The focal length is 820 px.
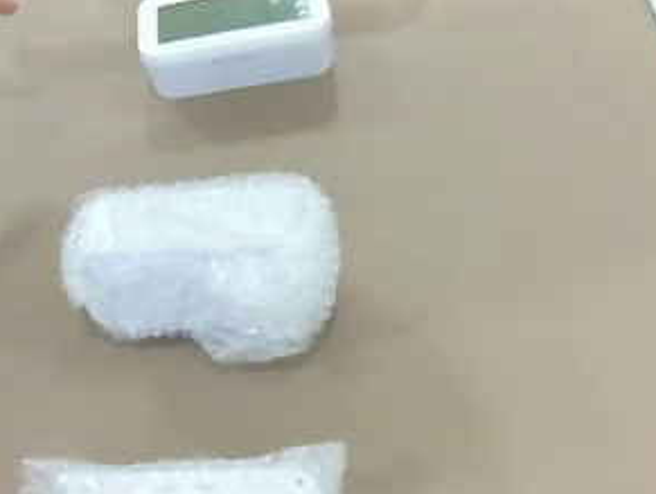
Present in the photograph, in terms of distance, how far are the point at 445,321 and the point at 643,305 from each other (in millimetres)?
126

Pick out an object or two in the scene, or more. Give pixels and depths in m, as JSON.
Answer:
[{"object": "bare white clock", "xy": [235, 30], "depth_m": 0.560}]

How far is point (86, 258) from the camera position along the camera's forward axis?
17.06 inches

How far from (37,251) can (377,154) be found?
241 millimetres

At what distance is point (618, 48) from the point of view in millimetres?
589

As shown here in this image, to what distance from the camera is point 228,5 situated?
0.574m

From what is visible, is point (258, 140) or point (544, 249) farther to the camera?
point (258, 140)

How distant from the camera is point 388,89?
1.906 feet

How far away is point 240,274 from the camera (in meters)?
0.424

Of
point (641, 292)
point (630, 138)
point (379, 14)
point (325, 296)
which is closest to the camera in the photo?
point (325, 296)

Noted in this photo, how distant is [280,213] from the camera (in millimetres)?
434

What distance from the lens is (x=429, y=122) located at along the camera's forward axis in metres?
0.563

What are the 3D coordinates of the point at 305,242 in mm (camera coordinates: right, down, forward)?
(-11, -2, 424)

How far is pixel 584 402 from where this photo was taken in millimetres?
454

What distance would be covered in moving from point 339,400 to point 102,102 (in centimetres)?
29.7

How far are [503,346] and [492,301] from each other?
0.030 meters

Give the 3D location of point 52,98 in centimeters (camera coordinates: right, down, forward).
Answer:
(-21.1, -11.9, 60.7)

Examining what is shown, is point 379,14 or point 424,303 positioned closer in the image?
point 424,303
